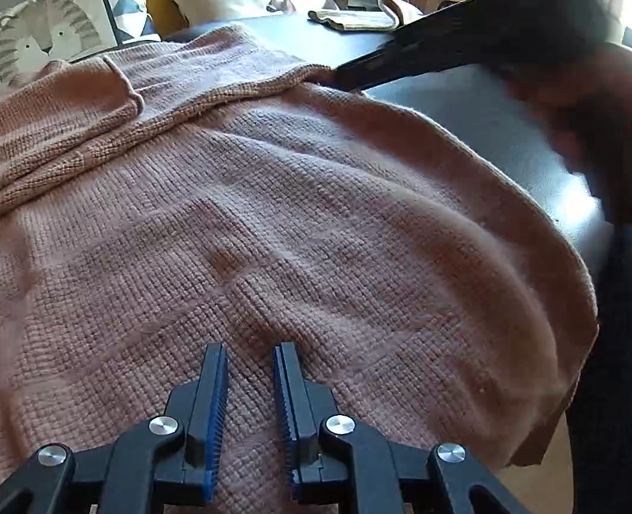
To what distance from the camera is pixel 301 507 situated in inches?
3.37

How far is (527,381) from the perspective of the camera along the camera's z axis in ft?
0.390

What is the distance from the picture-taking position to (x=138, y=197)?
17.0 cm

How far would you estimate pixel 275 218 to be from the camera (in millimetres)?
163

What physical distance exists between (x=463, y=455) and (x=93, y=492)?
8.1 cm

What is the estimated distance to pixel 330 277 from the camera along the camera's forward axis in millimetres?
142

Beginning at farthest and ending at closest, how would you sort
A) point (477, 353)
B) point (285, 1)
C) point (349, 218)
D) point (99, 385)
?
point (285, 1) > point (349, 218) > point (477, 353) > point (99, 385)

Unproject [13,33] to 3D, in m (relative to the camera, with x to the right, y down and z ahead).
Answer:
(-0.602, -0.488, 0.463)

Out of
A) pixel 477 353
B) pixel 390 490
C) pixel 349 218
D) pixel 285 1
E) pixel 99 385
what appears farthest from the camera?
pixel 285 1

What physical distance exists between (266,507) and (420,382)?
0.063m

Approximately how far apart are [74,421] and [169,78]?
0.826 ft

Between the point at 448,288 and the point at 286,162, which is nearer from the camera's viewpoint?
the point at 448,288

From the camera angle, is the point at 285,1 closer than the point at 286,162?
No

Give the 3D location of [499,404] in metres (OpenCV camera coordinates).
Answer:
(0.068, 0.051, 0.113)

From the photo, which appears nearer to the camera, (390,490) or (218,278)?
(390,490)

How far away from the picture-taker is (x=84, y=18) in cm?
55.4

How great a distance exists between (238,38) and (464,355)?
32.6cm

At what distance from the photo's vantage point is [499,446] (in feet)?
0.349

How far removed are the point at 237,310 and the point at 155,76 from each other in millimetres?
227

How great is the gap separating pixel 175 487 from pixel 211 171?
159 mm

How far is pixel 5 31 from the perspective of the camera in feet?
1.477

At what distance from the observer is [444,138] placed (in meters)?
0.202

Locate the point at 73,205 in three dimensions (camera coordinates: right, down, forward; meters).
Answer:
(-0.129, -0.029, 0.165)
